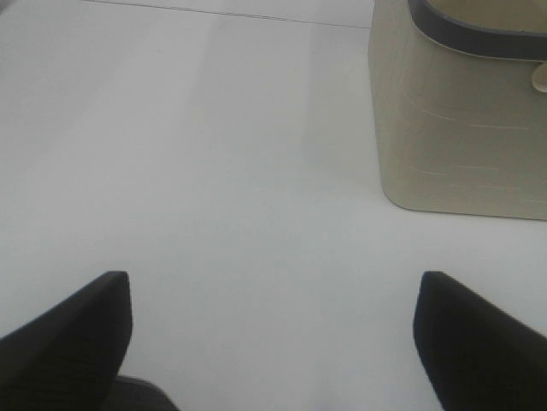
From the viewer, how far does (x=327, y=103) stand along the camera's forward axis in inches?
21.89

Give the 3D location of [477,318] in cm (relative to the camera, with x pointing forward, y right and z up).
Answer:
(9.1, 4.3, -2.7)

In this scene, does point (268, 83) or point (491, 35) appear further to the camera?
point (268, 83)

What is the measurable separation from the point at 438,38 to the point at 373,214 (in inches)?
7.68

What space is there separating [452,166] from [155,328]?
0.294m

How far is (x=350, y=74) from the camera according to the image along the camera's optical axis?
1.953 feet

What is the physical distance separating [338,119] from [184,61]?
0.794ft

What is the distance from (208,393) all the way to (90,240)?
190mm

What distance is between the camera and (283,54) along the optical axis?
2.054ft

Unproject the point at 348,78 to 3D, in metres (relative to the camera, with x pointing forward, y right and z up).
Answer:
(0.590, 0.102, 0.154)

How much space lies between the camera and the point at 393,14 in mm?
414

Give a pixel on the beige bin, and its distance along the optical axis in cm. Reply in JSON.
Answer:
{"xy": [453, 128], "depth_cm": 34.7}

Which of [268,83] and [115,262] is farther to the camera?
[268,83]

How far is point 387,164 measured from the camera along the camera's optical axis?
434 mm

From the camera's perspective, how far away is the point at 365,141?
0.510 metres

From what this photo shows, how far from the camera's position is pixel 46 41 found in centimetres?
64.2

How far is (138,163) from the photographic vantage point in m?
0.484

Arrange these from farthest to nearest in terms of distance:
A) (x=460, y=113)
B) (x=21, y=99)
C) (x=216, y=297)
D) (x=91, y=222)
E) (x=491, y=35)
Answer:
(x=21, y=99) → (x=91, y=222) → (x=216, y=297) → (x=460, y=113) → (x=491, y=35)
